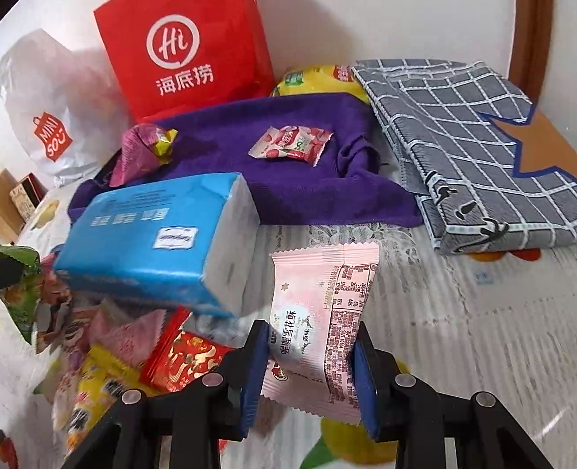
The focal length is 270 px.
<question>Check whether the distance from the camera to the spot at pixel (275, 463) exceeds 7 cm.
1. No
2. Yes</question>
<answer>2</answer>
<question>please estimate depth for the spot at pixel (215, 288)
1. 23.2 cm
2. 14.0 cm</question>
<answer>2</answer>
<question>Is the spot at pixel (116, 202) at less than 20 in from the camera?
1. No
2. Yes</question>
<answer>2</answer>
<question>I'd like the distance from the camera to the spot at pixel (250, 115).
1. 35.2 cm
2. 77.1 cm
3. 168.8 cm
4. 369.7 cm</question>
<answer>1</answer>
